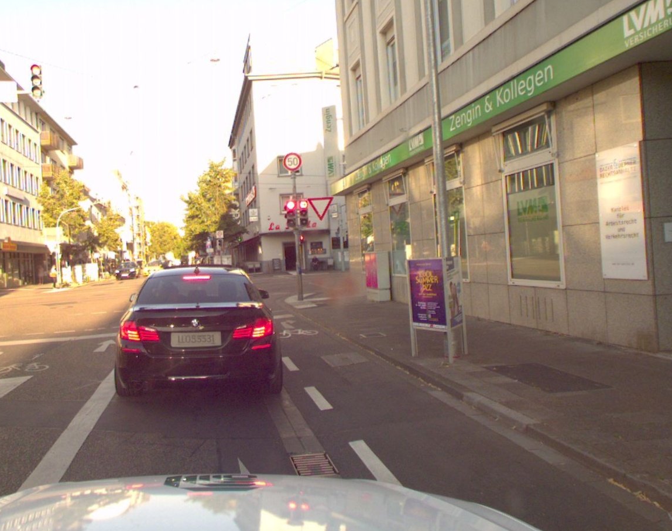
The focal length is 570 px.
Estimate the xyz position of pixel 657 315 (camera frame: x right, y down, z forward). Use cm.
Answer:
(345, 56, 746)

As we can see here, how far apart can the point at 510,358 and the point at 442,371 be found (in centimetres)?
108

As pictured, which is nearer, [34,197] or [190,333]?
[190,333]

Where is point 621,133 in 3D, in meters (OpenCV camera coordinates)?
(3.20, -1.54, 7.66)

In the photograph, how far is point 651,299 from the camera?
7427 millimetres

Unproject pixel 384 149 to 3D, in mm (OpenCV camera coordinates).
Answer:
(1088, -3045, 15766)

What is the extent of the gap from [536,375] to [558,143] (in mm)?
3746

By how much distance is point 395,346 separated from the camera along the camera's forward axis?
337 inches

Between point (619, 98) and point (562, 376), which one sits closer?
point (562, 376)

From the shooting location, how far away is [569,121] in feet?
28.1

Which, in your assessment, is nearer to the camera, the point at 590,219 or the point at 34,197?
the point at 590,219

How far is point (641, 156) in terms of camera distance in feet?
24.3

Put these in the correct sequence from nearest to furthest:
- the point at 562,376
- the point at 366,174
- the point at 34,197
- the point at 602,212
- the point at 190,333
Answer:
the point at 190,333, the point at 562,376, the point at 602,212, the point at 366,174, the point at 34,197

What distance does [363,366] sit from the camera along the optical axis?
7.71 metres

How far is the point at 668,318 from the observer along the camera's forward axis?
24.5ft

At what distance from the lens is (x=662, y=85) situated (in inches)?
293

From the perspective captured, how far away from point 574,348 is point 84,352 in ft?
23.9

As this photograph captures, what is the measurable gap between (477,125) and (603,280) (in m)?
3.30

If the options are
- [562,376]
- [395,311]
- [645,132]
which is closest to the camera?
[562,376]

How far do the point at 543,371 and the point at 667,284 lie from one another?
1.93m

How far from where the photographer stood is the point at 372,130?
16.8 m

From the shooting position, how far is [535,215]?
9.50 metres

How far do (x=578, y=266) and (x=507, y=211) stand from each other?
1.91m
